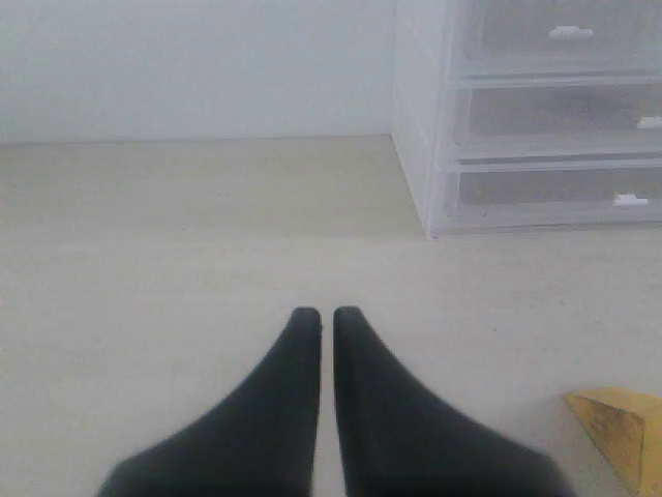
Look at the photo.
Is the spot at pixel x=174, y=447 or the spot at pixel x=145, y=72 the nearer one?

the spot at pixel x=174, y=447

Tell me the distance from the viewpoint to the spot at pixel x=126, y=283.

approx. 43.0 centimetres

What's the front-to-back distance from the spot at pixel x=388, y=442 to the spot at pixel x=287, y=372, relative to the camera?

approx. 2.3 centimetres

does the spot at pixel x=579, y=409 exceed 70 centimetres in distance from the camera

no

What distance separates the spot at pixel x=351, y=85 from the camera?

approx. 64.0 centimetres

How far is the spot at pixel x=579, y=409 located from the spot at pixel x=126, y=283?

approx. 34.8 centimetres

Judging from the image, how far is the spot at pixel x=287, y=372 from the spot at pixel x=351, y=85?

approx. 59.2 centimetres

